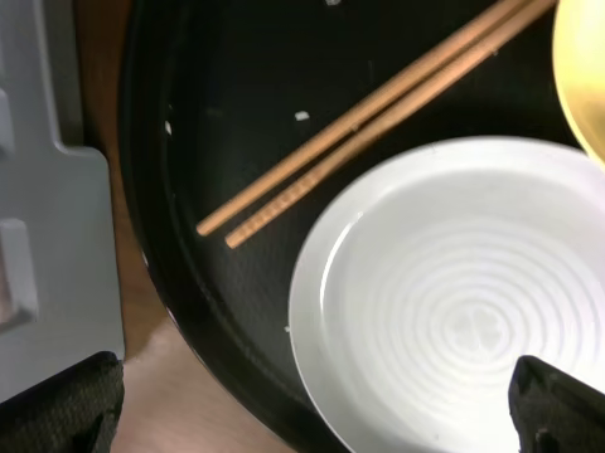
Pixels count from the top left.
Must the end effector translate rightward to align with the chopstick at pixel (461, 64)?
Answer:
Yes.
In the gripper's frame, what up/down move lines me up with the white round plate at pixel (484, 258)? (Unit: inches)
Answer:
It's 1.0 inches down.
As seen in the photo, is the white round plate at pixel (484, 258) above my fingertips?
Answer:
Yes.
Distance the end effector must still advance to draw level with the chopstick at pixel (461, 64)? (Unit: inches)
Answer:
About 4.9 inches.
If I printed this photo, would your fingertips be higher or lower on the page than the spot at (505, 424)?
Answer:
In the photo, the fingertips appear higher than the spot at (505, 424).
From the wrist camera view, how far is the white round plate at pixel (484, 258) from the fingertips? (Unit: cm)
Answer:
Estimated at 13.2 centimeters.
